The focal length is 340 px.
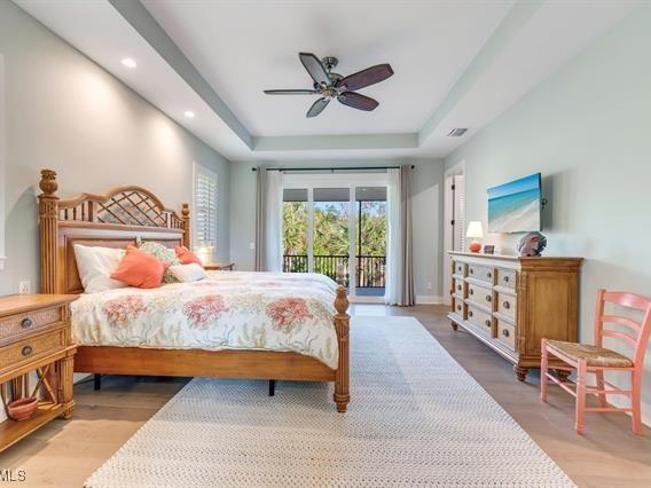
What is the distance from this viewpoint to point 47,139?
8.26 feet

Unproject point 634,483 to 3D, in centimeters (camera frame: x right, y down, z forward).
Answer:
(156, 121, 176)

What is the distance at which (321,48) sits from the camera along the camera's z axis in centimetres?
325

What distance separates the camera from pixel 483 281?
3727 millimetres

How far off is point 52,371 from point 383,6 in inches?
142

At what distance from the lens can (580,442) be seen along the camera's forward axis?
6.92 feet

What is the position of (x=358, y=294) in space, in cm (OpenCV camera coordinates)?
(64, 102, 674)

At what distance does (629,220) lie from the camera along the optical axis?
248 cm

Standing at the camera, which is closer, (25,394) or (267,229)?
(25,394)

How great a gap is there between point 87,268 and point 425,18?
3485 mm

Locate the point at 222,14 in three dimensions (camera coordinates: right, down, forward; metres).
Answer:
(-0.84, -1.87, 2.70)

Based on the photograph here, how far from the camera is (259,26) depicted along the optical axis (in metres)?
2.88

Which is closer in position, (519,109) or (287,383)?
(287,383)

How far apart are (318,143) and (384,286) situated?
3.09 meters

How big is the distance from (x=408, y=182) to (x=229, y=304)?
483 centimetres

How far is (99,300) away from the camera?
95.2 inches

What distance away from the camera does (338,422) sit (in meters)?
2.25

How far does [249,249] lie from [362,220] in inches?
92.2

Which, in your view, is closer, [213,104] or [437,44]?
[437,44]

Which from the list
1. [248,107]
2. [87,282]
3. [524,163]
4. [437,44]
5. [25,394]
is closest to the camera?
[25,394]

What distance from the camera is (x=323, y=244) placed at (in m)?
6.72

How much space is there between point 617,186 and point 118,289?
400 cm

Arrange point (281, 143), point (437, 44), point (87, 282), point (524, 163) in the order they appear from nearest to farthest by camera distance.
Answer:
point (87, 282)
point (437, 44)
point (524, 163)
point (281, 143)
